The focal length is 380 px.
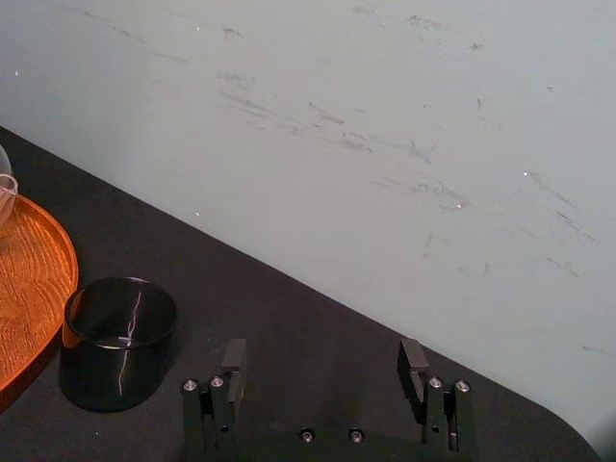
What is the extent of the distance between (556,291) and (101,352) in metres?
0.389

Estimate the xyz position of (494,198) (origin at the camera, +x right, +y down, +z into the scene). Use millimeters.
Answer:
(173, -36, 354)

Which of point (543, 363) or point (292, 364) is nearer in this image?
point (292, 364)

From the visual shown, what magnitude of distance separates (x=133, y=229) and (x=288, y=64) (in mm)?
242

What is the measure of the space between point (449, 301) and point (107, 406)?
325 mm

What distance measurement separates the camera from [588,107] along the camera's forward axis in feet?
1.002

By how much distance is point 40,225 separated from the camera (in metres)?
0.361

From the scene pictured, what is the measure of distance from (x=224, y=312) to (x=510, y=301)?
28.6 cm

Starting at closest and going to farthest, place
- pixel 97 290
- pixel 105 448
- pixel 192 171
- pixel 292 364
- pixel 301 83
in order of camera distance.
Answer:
pixel 105 448 → pixel 97 290 → pixel 292 364 → pixel 301 83 → pixel 192 171

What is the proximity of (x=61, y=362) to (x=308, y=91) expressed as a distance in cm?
30.4

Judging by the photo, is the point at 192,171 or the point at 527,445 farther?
the point at 192,171

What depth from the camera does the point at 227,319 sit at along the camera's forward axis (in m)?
0.350

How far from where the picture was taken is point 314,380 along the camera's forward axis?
322mm

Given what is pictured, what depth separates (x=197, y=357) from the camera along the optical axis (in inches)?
11.79

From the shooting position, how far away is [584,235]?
34.0 cm

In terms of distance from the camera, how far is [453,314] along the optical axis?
407mm

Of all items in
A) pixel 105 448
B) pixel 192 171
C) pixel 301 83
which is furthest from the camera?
pixel 192 171

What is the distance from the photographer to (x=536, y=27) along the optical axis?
0.977ft

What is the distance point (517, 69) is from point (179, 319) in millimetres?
355

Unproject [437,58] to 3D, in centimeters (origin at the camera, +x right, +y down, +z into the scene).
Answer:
(11.1, -15.6, 32.8)

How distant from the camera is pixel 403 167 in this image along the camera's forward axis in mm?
370

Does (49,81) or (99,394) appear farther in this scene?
(49,81)

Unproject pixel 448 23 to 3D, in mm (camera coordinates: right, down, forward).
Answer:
(116, -179, 315)
